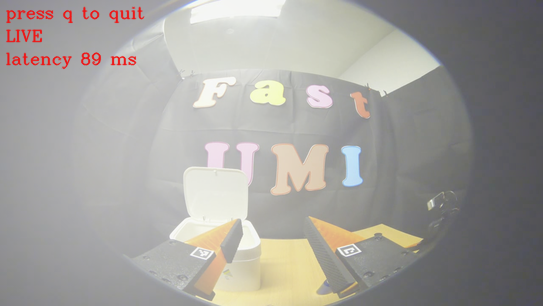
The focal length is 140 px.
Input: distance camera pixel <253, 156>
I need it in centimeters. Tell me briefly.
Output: The distance from the camera to pixel <253, 156> is 69.6 centimeters.
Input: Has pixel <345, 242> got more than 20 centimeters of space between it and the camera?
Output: No
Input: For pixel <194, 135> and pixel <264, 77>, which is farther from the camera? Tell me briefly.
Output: For pixel <194, 135> versus pixel <264, 77>, the deeper object is pixel <264, 77>.
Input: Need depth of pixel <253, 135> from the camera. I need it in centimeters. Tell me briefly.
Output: Pixel <253, 135> lies at roughly 72.0 centimeters from the camera.
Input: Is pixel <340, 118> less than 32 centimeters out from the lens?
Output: No
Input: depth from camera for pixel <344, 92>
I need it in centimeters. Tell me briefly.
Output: The photo places pixel <344, 92> at a depth of 79.7 centimeters.
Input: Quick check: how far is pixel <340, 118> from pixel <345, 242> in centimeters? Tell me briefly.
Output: The Euclidean distance from pixel <340, 118> to pixel <345, 242> measures 84.2 centimeters.
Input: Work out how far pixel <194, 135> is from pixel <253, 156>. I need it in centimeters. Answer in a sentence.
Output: In the real scene, pixel <194, 135> and pixel <253, 156> are separated by 39.6 centimeters, point to point.
